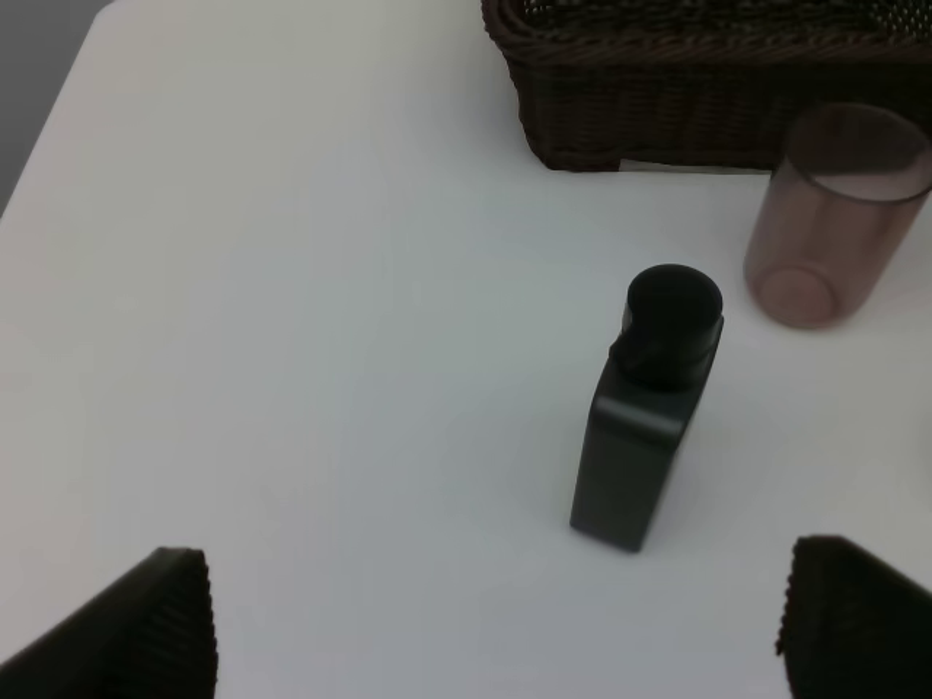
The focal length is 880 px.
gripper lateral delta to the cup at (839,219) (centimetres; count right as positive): +15.3
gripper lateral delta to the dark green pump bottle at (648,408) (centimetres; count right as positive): +5.6
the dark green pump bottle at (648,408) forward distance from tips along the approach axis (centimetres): 16.4
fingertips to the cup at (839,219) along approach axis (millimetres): 267
